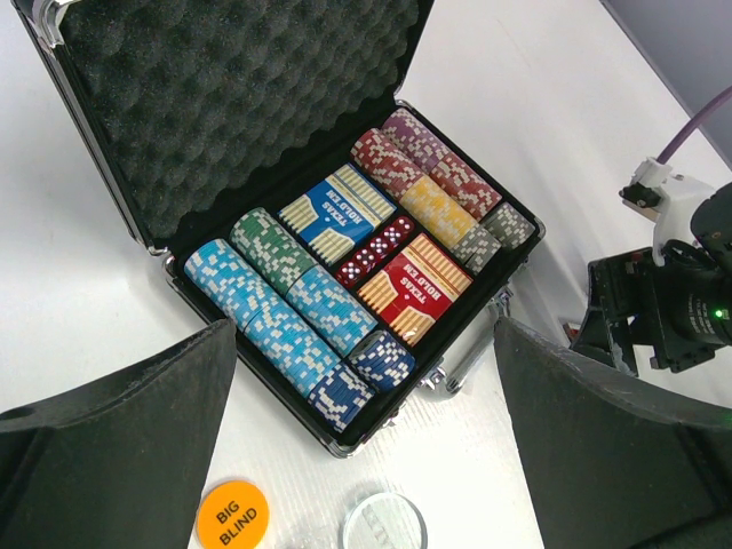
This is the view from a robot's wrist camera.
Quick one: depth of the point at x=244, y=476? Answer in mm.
324
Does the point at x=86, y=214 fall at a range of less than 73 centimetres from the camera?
yes
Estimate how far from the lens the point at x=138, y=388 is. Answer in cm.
8.9
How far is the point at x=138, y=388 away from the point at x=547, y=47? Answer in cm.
70.1
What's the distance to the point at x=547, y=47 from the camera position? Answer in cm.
62.2
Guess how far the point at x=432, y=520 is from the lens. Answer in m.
0.343
